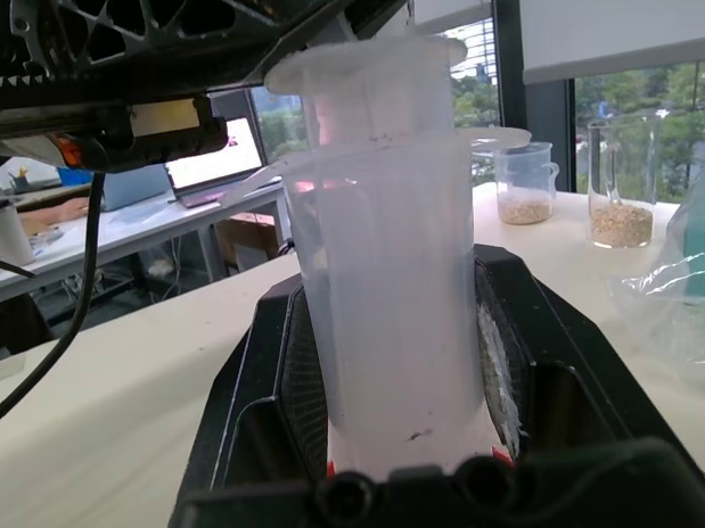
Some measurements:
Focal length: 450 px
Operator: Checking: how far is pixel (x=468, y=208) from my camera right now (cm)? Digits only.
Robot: 7.9
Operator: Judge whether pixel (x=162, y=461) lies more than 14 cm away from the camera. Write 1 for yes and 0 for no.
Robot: 1
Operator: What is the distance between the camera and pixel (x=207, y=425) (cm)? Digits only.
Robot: 6.1
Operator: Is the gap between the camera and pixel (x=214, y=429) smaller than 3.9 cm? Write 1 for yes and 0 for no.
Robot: 0
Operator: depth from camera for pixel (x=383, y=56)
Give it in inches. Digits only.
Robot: 2.7
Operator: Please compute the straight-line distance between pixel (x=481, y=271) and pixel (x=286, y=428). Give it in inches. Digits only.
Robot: 1.7
